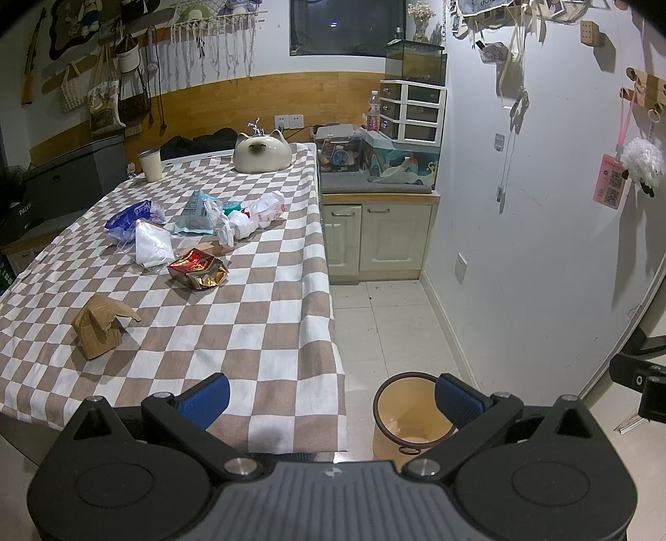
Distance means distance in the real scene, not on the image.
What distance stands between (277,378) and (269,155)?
2.275 ft

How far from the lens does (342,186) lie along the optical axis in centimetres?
128.7

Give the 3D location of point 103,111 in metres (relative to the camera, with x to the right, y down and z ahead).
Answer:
(-1.387, -1.162, 1.218)

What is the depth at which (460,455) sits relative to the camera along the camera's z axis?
0.064 meters

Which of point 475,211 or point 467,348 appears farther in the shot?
point 467,348

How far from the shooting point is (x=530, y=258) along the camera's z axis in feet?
2.355

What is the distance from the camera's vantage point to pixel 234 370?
287 mm

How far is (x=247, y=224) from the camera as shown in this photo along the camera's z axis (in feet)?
1.563

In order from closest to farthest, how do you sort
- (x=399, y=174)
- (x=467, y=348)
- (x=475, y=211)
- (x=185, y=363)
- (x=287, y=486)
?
1. (x=287, y=486)
2. (x=185, y=363)
3. (x=475, y=211)
4. (x=467, y=348)
5. (x=399, y=174)

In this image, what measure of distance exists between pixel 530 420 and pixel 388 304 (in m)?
1.427

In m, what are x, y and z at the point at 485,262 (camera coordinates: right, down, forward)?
(0.524, -0.142, 0.974)

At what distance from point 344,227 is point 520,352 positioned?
3.032 feet

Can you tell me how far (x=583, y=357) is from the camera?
51.8 centimetres

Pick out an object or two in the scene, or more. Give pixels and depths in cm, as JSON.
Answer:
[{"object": "checked tabletop", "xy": [258, 333], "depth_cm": 32.7}, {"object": "brown paper bag", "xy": [100, 329], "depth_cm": 26.0}, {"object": "red-gold foil wrapper", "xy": [199, 269], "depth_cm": 38.1}]

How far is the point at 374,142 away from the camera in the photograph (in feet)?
3.993

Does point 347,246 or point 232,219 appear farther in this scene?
point 347,246

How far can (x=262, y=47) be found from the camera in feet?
4.093

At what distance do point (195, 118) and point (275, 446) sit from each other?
186.9 centimetres
